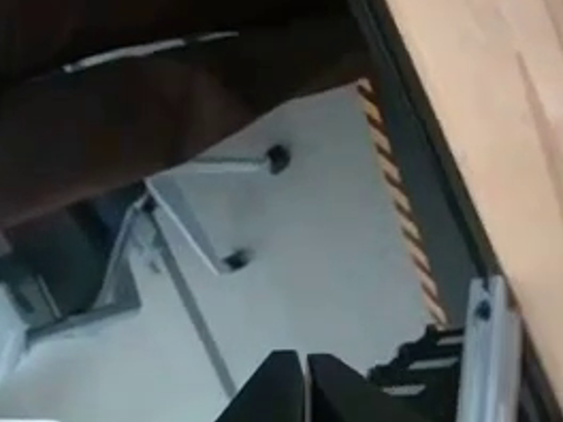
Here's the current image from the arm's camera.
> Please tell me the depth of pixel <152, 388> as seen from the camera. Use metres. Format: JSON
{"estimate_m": 2.07}
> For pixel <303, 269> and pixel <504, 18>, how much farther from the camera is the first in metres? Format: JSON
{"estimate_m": 1.24}
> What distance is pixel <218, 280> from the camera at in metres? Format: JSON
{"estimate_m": 1.78}
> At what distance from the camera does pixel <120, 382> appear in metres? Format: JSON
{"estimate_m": 2.19}
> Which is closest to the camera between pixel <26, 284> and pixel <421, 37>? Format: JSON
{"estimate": "pixel <421, 37>"}
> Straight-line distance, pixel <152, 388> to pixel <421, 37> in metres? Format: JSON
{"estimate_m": 1.89}
